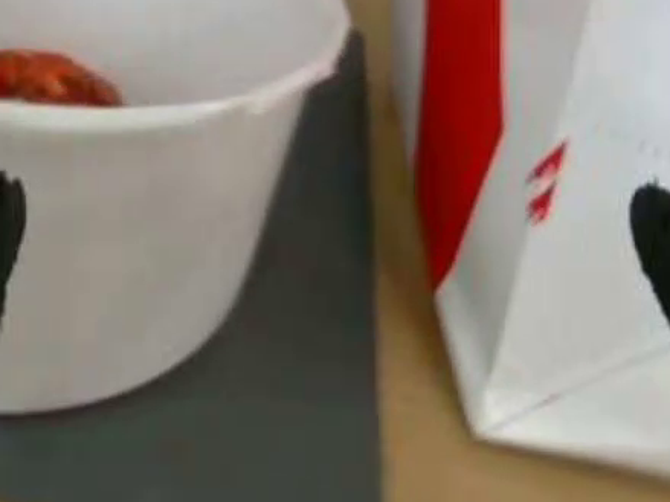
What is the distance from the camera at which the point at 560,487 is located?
280mm

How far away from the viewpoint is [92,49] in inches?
14.07

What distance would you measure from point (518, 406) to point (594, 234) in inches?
2.29

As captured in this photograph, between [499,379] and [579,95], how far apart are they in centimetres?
8.3

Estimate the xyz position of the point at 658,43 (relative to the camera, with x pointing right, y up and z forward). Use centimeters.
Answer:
(9.1, 4.5, 21.7)

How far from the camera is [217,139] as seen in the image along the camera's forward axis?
7.93 inches

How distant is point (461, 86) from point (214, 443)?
0.417ft

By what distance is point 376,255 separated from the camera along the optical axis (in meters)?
0.35

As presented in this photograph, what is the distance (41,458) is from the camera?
0.738 feet

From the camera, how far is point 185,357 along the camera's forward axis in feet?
0.89

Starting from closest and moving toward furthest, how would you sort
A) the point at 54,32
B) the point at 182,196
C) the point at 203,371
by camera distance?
the point at 182,196 → the point at 203,371 → the point at 54,32

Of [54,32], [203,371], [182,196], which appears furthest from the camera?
[54,32]

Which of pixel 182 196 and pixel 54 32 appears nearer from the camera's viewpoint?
pixel 182 196

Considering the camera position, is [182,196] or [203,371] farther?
[203,371]

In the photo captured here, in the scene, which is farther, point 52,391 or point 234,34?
point 234,34

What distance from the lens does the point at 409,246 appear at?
0.36 m

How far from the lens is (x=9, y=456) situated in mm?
222

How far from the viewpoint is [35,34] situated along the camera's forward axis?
355 mm

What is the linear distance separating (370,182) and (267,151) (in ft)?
0.55

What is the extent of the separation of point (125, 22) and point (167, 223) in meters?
0.17

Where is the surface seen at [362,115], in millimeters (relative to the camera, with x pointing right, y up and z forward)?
(15, 61, 445)

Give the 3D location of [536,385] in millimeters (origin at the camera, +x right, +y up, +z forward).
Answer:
(70, -35, 270)

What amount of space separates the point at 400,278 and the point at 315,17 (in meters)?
0.10
